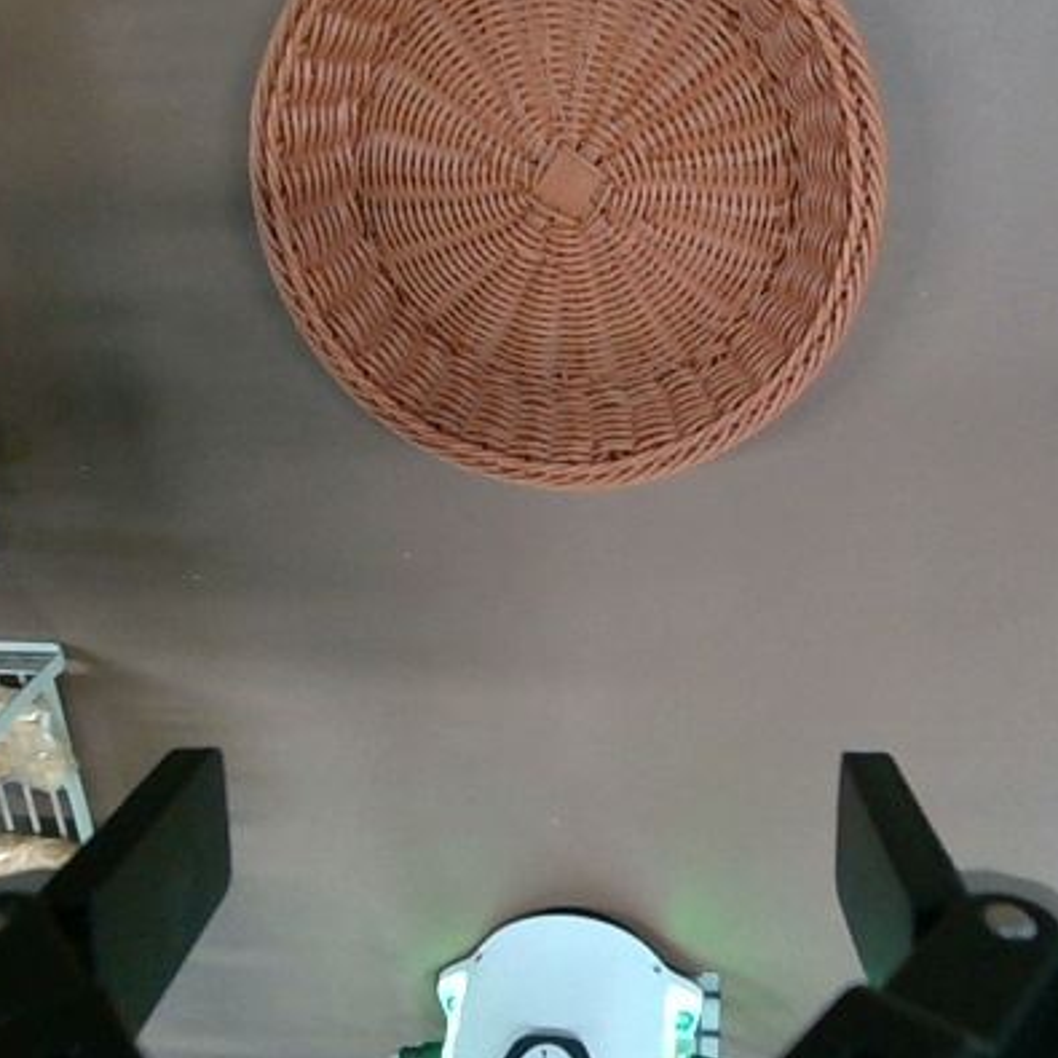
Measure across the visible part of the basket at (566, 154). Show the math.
Physical size ≈ 29.0 cm
Edges: (253, 162), (882, 162)
Size in pixels = 882 - 253 = 629 px
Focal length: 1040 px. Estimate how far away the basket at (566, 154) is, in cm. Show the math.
Depth = focal length * physical size / size in pixels = 1040 * 29.0 / 629 = 47.9 cm
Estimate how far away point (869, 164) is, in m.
0.460
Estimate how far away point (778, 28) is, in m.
0.464
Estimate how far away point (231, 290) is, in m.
0.568
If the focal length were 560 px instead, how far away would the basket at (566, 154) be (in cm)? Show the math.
Depth = focal length * physical size / size in pixels = 560 * 29.0 / 629 = 25.8 cm
